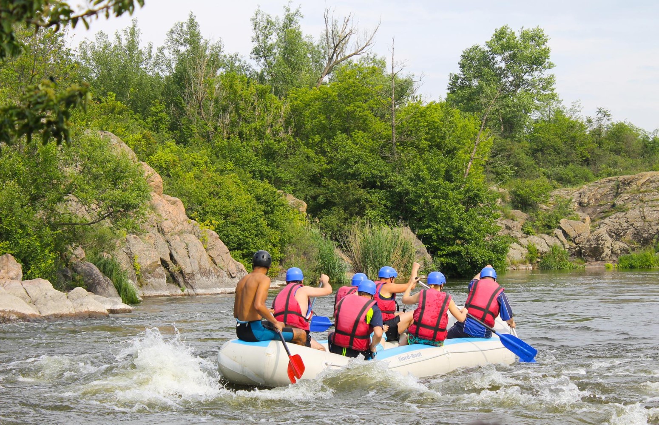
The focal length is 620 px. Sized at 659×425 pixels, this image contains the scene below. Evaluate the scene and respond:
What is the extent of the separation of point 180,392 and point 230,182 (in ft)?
67.8

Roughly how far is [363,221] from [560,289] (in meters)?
11.9

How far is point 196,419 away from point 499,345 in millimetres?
5002

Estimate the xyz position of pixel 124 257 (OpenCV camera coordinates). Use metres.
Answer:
(-6.36, 1.40, 19.34)

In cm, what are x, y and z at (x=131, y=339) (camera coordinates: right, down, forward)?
(-354, 226, 1112)

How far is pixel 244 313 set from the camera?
746 cm

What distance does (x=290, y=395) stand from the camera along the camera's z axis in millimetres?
7219

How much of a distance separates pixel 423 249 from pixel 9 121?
2731 cm

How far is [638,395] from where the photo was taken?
24.0ft

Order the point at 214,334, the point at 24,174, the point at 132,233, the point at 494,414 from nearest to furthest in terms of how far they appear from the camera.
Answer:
the point at 494,414
the point at 214,334
the point at 24,174
the point at 132,233

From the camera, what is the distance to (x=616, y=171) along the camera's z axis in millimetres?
46469

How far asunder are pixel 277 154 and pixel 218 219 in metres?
12.1

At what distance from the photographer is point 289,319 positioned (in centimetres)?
811

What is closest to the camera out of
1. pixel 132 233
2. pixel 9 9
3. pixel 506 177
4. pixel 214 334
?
pixel 9 9

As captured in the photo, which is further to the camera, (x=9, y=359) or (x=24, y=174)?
(x=24, y=174)

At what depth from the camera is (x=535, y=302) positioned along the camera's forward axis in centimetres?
1755

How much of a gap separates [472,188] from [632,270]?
8883mm

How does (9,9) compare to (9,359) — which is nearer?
(9,9)

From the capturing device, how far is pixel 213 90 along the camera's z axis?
37469mm

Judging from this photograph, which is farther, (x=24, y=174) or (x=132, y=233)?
(x=132, y=233)

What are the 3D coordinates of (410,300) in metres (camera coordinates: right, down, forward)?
(1.14, 1.23, 8.76)

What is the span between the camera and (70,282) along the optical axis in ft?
53.9

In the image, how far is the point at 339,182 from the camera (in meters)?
34.1
